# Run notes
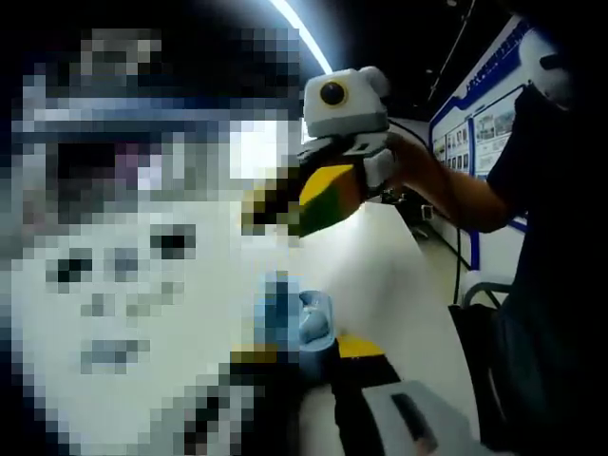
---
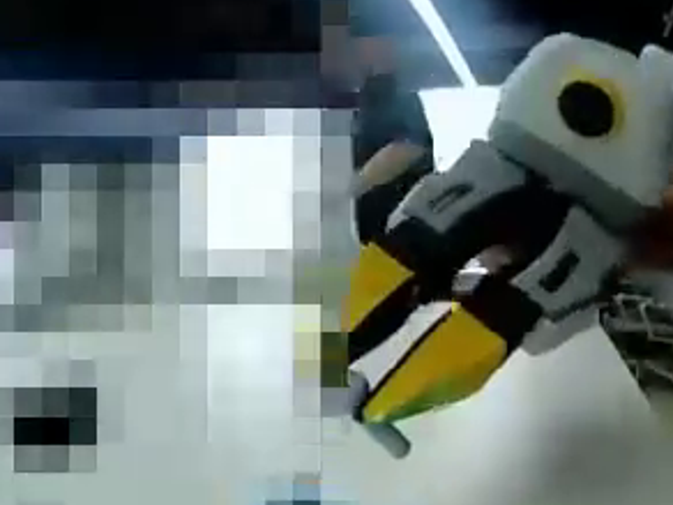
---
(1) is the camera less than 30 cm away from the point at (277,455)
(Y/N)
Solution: Y.
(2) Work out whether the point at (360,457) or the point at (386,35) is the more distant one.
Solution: The point at (386,35).
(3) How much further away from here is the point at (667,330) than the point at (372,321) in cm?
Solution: About 247.9 cm.
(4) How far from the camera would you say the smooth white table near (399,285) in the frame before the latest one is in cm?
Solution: About 19.2 cm.
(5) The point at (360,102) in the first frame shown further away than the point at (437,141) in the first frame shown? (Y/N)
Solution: N.
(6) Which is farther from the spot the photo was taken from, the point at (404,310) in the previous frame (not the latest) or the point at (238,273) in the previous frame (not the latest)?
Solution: The point at (238,273) in the previous frame (not the latest).
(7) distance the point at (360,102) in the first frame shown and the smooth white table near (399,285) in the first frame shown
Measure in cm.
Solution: About 18.2 cm.
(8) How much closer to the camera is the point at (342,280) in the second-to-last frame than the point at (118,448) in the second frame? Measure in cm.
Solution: 4.2 cm.
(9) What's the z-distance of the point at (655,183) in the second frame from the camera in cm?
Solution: About 15.3 cm.
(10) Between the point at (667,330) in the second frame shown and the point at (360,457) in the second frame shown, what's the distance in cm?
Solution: About 323.8 cm.
